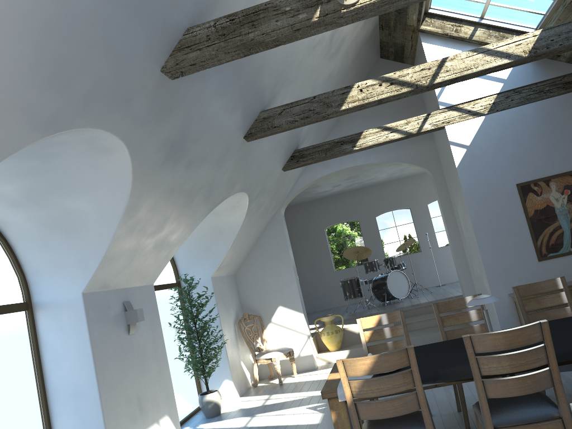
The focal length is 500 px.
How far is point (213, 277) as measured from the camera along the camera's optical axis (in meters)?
7.44

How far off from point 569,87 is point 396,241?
280 inches

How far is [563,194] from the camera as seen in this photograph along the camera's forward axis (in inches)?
253

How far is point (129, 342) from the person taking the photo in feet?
15.7

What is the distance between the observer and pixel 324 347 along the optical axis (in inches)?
348

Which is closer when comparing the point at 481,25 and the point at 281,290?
the point at 481,25

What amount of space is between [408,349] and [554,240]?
4487 mm

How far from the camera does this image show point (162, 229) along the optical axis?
4.90m

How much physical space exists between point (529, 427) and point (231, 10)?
3.36 m

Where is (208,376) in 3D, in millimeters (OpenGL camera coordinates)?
(-1032, -2142, -6562)

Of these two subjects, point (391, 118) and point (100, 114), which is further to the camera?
point (391, 118)

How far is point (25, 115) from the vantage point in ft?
8.52

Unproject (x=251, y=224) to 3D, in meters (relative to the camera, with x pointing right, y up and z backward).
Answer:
(-0.52, -0.15, -7.57)

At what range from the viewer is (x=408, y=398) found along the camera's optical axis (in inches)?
114

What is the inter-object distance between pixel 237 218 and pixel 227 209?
24cm

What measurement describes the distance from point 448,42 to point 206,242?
175 inches

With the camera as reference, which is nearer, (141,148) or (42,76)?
(42,76)

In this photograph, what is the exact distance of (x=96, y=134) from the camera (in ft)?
10.7

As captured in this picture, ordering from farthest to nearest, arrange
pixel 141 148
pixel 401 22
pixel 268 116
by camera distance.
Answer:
pixel 401 22 → pixel 268 116 → pixel 141 148

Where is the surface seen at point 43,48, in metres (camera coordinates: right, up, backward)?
(-1.20, 0.82, -2.45)

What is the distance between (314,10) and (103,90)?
1407 millimetres

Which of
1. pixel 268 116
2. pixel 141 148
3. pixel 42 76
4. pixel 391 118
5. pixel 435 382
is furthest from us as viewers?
pixel 391 118

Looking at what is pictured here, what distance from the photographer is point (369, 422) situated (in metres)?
3.29
